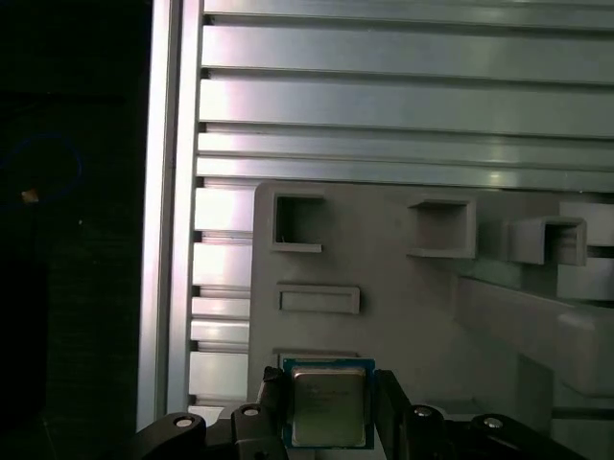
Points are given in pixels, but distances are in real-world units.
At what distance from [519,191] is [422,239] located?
0.08 metres

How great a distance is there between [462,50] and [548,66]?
0.06m

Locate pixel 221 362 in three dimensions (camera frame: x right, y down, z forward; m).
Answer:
(-0.063, 0.093, 0.275)

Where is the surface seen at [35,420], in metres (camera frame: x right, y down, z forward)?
(-0.811, 0.555, 1.121)

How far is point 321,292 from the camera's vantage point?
258mm

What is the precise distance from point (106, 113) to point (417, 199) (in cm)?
116.4

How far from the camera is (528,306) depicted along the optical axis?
0.18m

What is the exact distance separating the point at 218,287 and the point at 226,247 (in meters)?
0.03

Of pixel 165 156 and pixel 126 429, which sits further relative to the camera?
pixel 126 429

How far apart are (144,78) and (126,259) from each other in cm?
54.4

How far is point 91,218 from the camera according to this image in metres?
1.13

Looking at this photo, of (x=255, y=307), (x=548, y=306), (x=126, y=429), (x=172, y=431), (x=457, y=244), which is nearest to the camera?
(x=172, y=431)

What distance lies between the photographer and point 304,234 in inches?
10.56

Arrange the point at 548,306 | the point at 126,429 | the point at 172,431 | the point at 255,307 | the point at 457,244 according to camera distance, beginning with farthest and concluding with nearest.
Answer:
the point at 126,429 > the point at 255,307 > the point at 457,244 > the point at 548,306 > the point at 172,431

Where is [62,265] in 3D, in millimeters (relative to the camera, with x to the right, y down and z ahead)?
(-731, 94, 1123)

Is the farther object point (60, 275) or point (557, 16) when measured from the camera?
point (60, 275)

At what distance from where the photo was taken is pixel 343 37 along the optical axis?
0.901ft

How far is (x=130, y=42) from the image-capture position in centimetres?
112.4

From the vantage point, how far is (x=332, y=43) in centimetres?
27.5

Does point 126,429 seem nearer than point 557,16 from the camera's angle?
No

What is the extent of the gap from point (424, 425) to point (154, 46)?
294mm

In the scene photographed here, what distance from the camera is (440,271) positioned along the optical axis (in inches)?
10.54

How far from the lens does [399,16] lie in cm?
27.5
